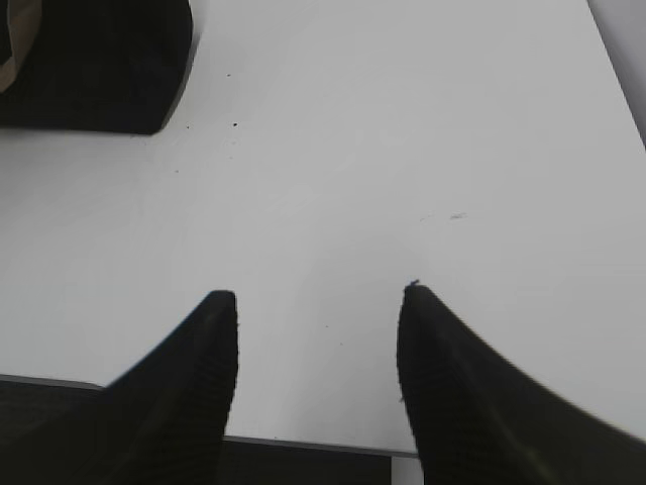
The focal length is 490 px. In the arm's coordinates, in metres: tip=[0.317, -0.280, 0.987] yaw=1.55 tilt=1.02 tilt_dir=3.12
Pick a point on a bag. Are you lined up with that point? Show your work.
Bag: at (21, 15)
Going straight down, the gripper lands at: (312, 472)
Gap right in the picture ≈ -0.195 m
Gap up in the picture ≈ 0.259 m
Picture right, in the arm's axes = (cos(yaw), sin(yaw)) = (cos(1.55), sin(1.55)) = (0.021, 1.000)
Picture up, in the arm's axes = (-sin(yaw), cos(yaw)) = (-1.000, 0.021)
Move = gap right × picture right + gap up × picture up = -0.195 × (0.021, 1.000) + 0.259 × (-1.000, 0.021) = (-0.263, -0.190) m
New position = tip + move = (0.317, -0.280) + (-0.263, -0.190) = (0.054, -0.470) m
Distance to move = √((-0.263)² + (-0.190)²) = 0.324 m
Lined up (within 0.02 m)? 0.324 ≥ 0.02, so no
